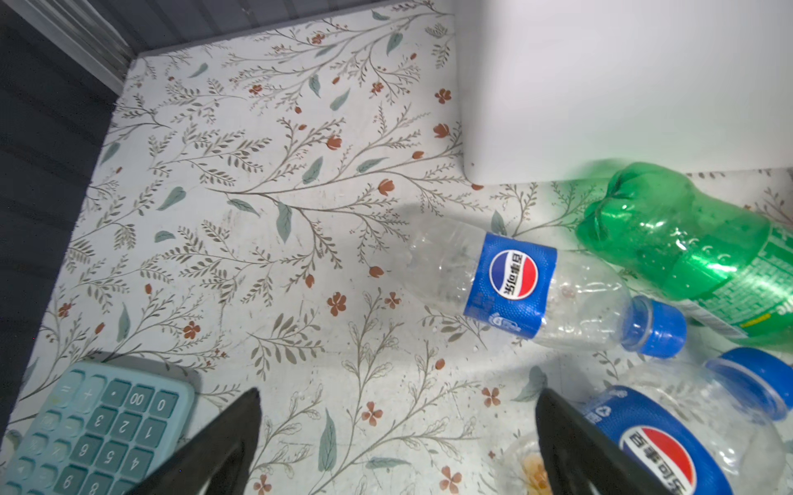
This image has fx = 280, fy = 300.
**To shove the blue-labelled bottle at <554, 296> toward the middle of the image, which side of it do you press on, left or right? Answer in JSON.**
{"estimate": "right"}

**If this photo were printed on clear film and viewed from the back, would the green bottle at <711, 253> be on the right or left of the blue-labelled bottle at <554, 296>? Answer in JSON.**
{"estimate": "left"}

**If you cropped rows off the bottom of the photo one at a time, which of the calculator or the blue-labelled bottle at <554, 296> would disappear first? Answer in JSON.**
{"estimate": "the calculator"}

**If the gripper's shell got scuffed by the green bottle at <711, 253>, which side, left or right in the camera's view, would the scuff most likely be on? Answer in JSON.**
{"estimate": "right"}

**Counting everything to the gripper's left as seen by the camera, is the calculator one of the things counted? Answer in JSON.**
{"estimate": "yes"}

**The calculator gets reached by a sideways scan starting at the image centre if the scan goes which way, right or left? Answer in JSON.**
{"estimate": "left"}

